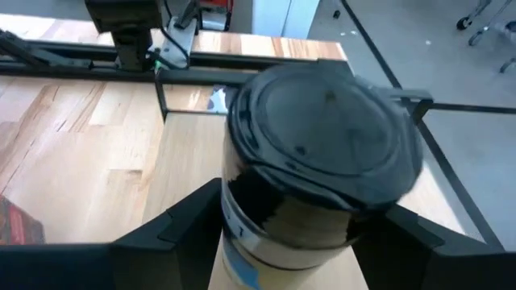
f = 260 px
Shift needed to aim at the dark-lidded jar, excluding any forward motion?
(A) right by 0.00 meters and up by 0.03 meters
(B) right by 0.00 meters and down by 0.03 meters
A

